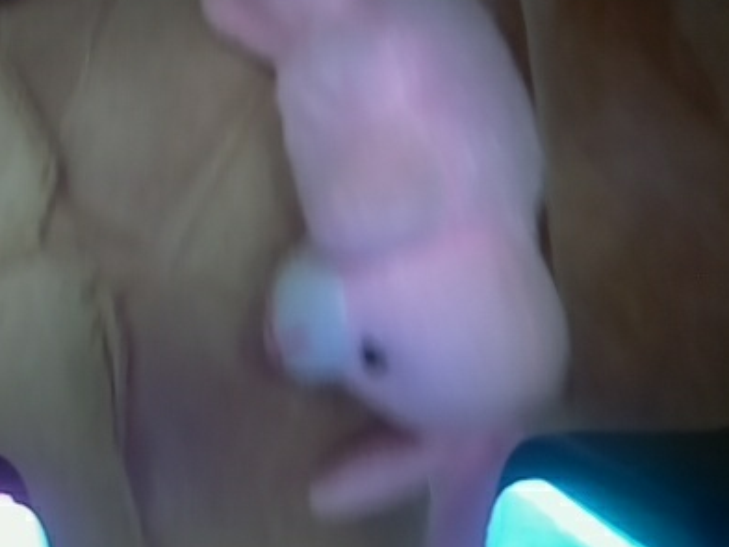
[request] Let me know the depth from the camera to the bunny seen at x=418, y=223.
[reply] The estimated depth of the bunny seen at x=418, y=223 from the camera is 3in.
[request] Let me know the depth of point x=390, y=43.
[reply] The estimated depth of point x=390, y=43 from the camera is 3in.
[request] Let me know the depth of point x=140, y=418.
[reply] The estimated depth of point x=140, y=418 from the camera is 4in.
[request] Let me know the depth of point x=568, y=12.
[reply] The estimated depth of point x=568, y=12 from the camera is 4in.
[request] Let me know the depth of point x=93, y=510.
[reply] The estimated depth of point x=93, y=510 from the camera is 4in.
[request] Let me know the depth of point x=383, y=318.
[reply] The estimated depth of point x=383, y=318 from the camera is 3in.
